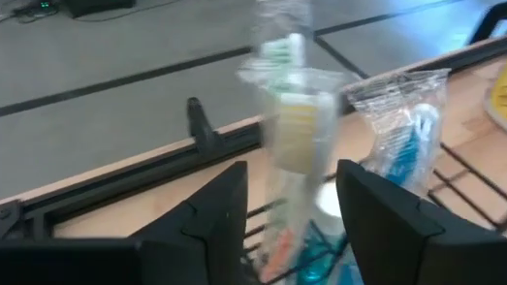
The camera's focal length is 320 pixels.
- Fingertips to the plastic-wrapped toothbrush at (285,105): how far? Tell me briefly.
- I estimate 2.5 cm.
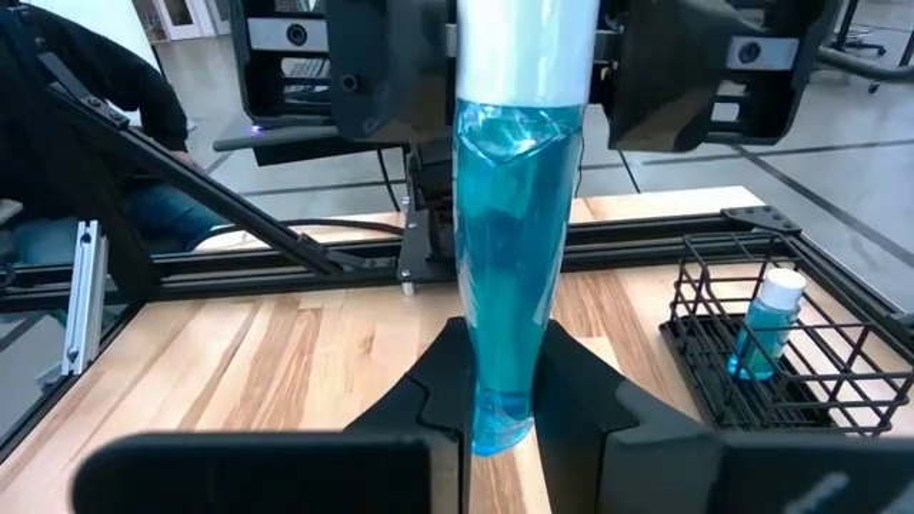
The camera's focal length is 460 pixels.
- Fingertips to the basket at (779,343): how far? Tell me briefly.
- I estimate 30.0 cm.
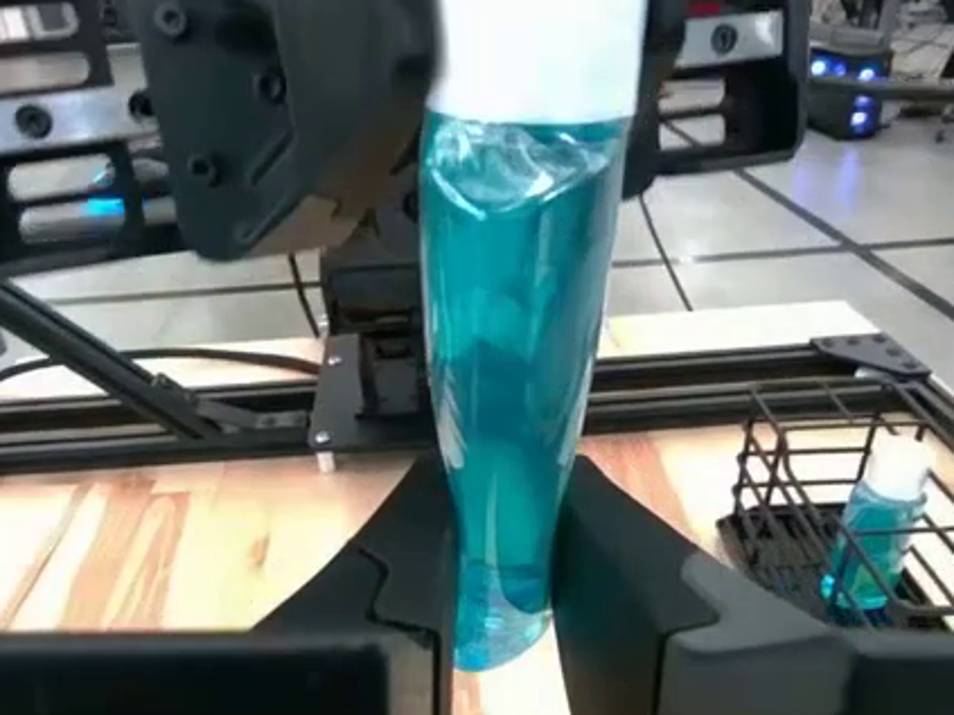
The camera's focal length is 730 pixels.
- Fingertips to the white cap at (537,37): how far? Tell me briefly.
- I estimate 6.4 cm.
